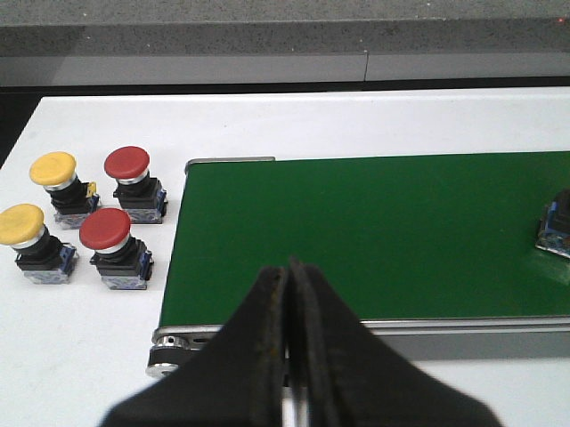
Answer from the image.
To fit around the red button cap at pixel (127, 162), the fingers should spread 4 cm.
In reality, the yellow button at pixel (54, 168) is 4 cm wide.
The actual distance between the yellow button at pixel (54, 168) and the red button cap at pixel (127, 162) is close to 6 cm.
